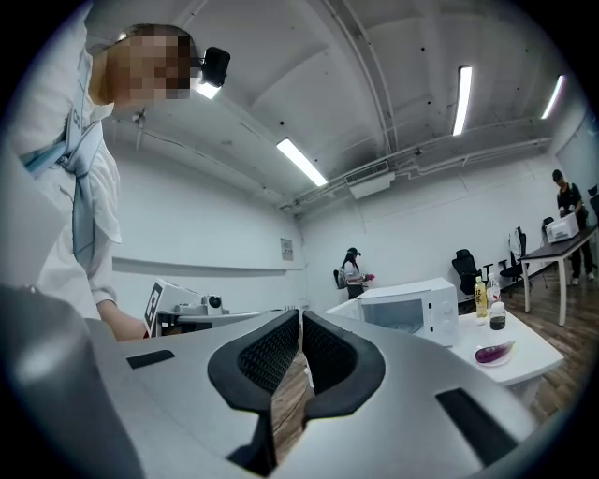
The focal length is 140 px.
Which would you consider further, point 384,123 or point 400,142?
point 400,142

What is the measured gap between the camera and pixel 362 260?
3013 millimetres

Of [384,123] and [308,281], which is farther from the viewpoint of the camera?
[308,281]

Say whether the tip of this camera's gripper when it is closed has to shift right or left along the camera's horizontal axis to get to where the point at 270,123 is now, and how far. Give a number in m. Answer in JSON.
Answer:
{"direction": "left", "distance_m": 0.436}

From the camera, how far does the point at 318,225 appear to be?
372.7 centimetres

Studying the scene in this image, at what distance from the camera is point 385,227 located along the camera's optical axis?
2.83 metres

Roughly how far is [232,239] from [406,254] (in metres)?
3.39

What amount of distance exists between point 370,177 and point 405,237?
4.731 ft

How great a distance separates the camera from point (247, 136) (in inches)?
70.04

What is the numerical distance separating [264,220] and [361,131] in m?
2.57

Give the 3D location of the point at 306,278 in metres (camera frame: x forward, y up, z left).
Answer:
(3.724, -0.999, -0.155)

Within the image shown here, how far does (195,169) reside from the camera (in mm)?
1952

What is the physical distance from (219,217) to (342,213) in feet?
8.93

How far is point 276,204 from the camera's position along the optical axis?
337.4 cm

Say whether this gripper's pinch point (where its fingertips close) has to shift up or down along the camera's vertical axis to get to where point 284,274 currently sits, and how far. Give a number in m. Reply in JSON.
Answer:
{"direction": "down", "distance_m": 0.713}

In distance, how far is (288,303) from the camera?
9.879 feet

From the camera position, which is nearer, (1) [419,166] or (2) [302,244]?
(1) [419,166]

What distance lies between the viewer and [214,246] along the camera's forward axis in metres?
2.04

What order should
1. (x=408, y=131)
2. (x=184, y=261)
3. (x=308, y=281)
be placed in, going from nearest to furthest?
(x=184, y=261) → (x=408, y=131) → (x=308, y=281)

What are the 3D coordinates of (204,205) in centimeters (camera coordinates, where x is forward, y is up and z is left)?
(201.9, 58.9, 157.6)

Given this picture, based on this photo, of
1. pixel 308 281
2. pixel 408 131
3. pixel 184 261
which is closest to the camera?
pixel 184 261

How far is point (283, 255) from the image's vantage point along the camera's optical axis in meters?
3.23

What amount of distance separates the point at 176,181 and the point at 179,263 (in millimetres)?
1264

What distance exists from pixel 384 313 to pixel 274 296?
2.41 m

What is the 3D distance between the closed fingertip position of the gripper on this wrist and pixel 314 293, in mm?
3657

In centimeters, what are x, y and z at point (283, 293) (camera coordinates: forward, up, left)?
(297.8, -114.2, 38.6)

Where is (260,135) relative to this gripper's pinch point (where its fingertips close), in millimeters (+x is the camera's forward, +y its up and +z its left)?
(1632, 1604, 578)
